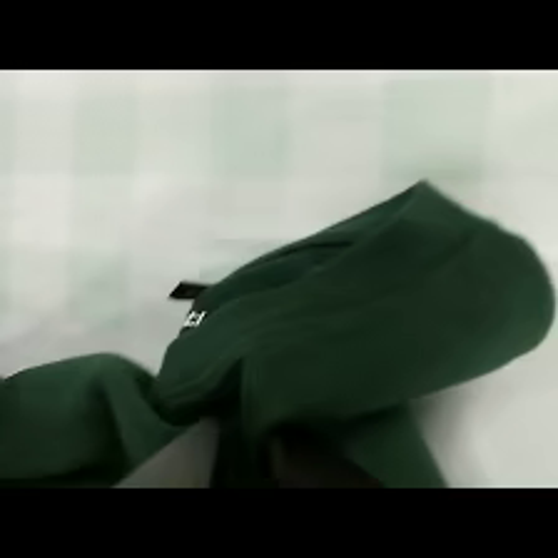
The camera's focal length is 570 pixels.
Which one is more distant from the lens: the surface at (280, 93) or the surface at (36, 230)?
the surface at (36, 230)
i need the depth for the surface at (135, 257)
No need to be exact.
28 centimetres
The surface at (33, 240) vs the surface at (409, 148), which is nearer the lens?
the surface at (409, 148)
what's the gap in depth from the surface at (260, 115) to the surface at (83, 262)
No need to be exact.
5 centimetres
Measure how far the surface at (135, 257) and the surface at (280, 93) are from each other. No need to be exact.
10 centimetres
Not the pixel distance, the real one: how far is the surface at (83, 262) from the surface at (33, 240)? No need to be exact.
4 centimetres
